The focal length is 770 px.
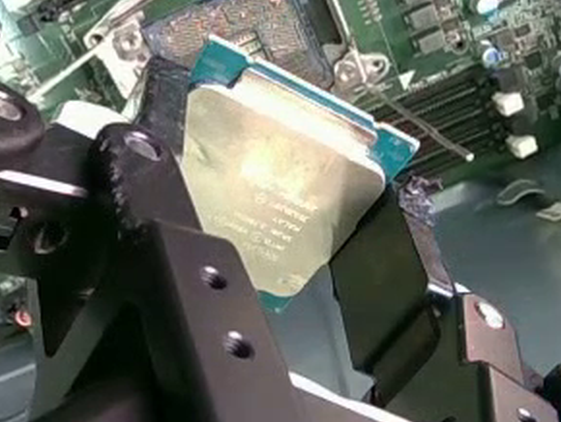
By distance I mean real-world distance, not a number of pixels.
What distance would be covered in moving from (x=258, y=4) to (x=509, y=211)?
128 mm

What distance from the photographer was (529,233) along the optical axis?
0.968 ft

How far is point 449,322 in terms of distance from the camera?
0.392 ft

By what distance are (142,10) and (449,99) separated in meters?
0.126

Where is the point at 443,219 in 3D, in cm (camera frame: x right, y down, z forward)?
(6.7, 0.4, 32.4)

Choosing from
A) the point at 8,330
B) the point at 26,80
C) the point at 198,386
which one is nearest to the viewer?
the point at 198,386

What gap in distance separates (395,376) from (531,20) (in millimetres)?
218

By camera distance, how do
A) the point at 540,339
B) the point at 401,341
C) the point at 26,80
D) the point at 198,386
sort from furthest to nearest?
the point at 26,80 → the point at 540,339 → the point at 401,341 → the point at 198,386

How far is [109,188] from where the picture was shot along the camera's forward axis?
104mm

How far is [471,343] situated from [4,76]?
0.235m

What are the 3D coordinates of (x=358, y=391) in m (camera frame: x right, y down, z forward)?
(0.025, 0.059, 0.254)

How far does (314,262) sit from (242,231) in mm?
17

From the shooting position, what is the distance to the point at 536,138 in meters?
0.326

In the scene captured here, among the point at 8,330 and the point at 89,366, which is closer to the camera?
the point at 89,366

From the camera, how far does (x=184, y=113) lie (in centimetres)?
13.2

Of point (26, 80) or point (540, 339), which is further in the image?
point (26, 80)

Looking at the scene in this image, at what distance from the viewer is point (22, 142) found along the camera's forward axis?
9.9 centimetres

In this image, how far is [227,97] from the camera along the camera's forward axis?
13.4cm

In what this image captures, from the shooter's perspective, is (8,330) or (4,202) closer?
(4,202)

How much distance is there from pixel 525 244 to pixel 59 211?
22.1 cm

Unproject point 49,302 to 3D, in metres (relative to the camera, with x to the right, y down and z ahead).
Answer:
(-0.034, 0.014, 0.111)

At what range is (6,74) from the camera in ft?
0.954

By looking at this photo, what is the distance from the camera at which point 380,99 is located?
12.17 inches
